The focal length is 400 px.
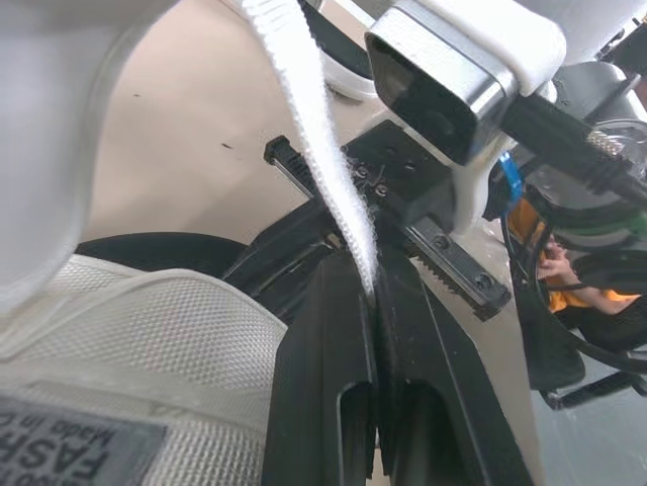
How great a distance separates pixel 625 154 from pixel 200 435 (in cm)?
11.1

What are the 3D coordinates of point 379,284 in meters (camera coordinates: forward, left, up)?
(0.073, -0.010, -0.007)

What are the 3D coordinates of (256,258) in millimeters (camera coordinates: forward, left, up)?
(132, 23, -5)

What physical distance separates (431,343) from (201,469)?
0.043m

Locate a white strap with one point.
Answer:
[302,122]

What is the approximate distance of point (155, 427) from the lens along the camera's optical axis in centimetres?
6.9

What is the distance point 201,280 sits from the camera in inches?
3.99

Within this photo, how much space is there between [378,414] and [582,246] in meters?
0.252

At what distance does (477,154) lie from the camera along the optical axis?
0.119m

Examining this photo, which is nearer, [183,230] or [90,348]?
[90,348]

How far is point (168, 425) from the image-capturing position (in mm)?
70

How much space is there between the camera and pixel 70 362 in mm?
77

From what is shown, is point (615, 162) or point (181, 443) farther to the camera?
point (615, 162)

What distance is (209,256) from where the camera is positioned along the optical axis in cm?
15.7

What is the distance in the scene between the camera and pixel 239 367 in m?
0.086

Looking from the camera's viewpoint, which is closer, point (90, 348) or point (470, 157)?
point (90, 348)

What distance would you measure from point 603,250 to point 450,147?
19.4 cm

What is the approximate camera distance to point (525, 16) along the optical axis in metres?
0.090
